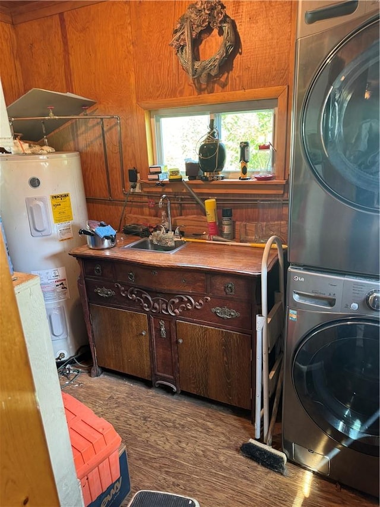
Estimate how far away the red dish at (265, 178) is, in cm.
211.5
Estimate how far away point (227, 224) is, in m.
2.246
